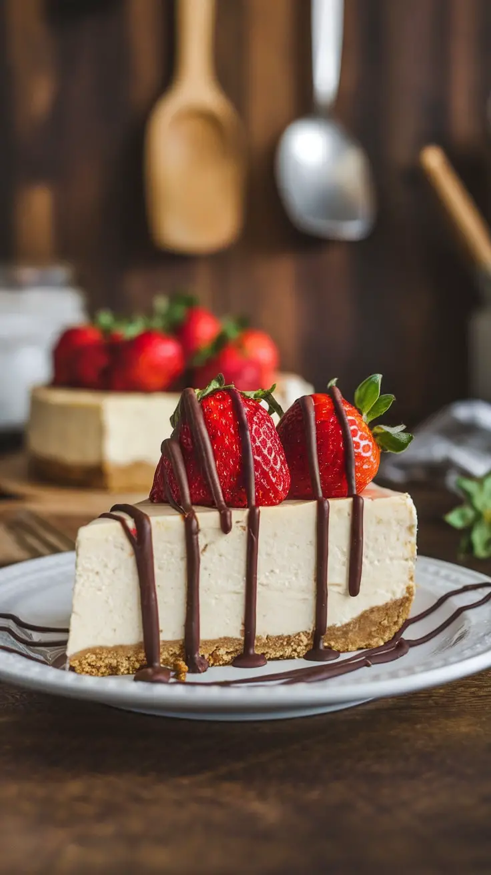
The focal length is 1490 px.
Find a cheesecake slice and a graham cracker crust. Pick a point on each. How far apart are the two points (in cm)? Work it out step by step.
Cheesecake slice: pixel (225, 582), depth ≈ 47.0 cm
Graham cracker crust: pixel (271, 647), depth ≈ 47.7 cm
Offset across the image ≈ 2.6 cm
Depth offset = 47.7 − 47.0 = 0.7 cm
Total distance = √(offset across the image² + depth offset²) = √(2.6² + 0.7²) = 2.7 cm
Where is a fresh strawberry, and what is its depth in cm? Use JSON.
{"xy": [230, 451], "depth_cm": 46.5}
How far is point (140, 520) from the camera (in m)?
0.46
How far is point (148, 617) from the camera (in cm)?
46.3
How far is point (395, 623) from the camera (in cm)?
48.6
